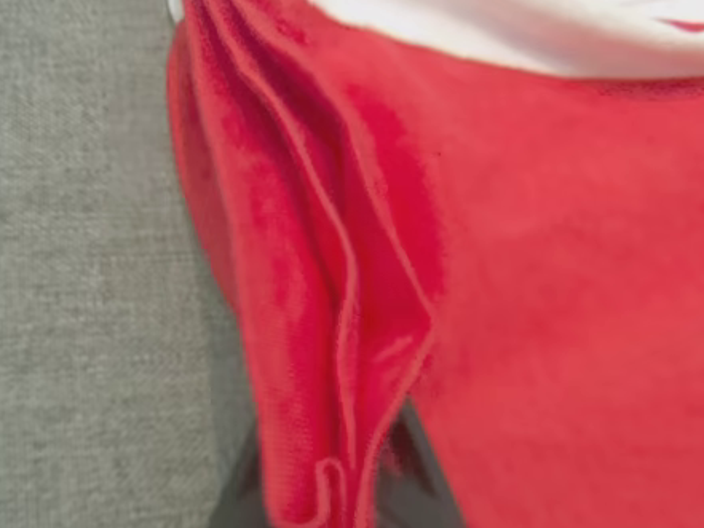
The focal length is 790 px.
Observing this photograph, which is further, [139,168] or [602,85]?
[602,85]

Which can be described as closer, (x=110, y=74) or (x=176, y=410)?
(x=176, y=410)

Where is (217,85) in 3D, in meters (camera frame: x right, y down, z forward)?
(-0.021, -0.028, 0.124)

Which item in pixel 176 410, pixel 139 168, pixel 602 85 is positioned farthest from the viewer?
pixel 602 85

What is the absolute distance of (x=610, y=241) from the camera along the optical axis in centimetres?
13.0

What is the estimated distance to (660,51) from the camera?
0.155m

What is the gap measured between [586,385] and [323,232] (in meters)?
0.045

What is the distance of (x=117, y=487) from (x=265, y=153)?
0.172 ft

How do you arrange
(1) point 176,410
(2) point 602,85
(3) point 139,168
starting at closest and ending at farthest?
(1) point 176,410
(3) point 139,168
(2) point 602,85

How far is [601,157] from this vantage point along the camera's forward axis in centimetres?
14.1

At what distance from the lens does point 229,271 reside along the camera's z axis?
4.47 inches

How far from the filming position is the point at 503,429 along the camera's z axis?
0.108 meters

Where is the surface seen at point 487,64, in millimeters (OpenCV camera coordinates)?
(25, -37, 150)

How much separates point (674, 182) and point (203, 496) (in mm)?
97

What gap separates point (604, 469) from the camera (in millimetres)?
108

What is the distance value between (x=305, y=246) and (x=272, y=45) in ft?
0.124

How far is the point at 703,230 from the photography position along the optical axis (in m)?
0.136

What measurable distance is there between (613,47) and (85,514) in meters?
0.125

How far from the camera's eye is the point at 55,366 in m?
0.104

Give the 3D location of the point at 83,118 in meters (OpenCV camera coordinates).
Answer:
(-0.045, -0.024, 0.131)

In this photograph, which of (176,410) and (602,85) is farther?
(602,85)

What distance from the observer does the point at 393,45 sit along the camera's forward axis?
0.476 ft

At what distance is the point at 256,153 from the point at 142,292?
2.7 cm
